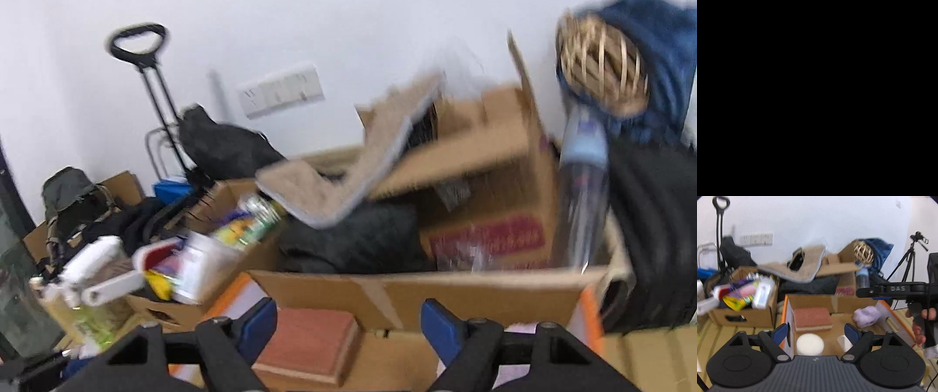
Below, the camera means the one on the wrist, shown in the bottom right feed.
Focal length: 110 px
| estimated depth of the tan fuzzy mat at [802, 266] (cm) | 48.2 |
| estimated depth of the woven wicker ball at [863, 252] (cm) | 70.9 |
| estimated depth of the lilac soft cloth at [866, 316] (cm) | 32.1 |
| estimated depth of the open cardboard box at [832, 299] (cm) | 34.2 |
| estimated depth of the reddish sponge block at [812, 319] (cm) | 30.0 |
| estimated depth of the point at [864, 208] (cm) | 65.9 |
